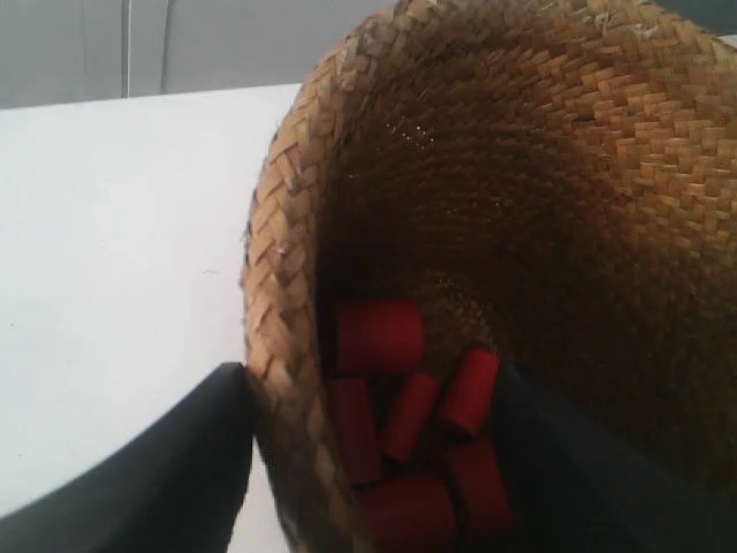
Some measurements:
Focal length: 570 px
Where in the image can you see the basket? (599, 173)
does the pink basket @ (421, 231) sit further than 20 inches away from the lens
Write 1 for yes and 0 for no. no pink basket in view
